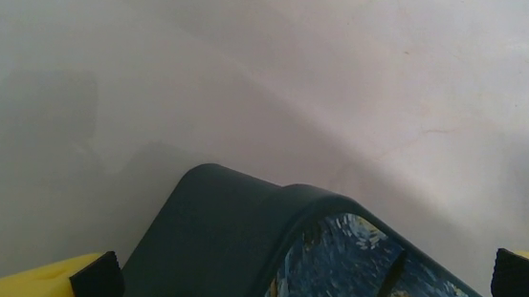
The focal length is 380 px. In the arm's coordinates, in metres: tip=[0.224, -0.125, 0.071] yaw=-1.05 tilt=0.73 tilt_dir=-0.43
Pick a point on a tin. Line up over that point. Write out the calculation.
Tin: at (231, 285)
Where the gripper would land: (212, 219)
Error right in the image ~ -0.021 m (measured in the arm's xy plane; from this camera angle, the point appears right of the landing spot)
Error up in the image ~ 0.004 m
Image right, in the arm's axes = (cos(yaw), sin(yaw)) = (cos(-1.05), sin(-1.05)) = (0.498, -0.867)
Image up, in the arm's axes = (-sin(yaw), cos(yaw)) = (0.867, 0.498)
Move = error right * image right + error up * image up = -0.021 * (0.498, -0.867) + 0.004 * (0.867, 0.498) = (-0.007, 0.020) m
Goal = tip + move = (0.224, -0.125) + (-0.007, 0.020) = (0.217, -0.105) m
Length of the move = sqrt((-0.007)**2 + 0.020**2) = 0.021 m
Lined up before the move (within 0.02 m)? 0.021 >= 0.02, so no
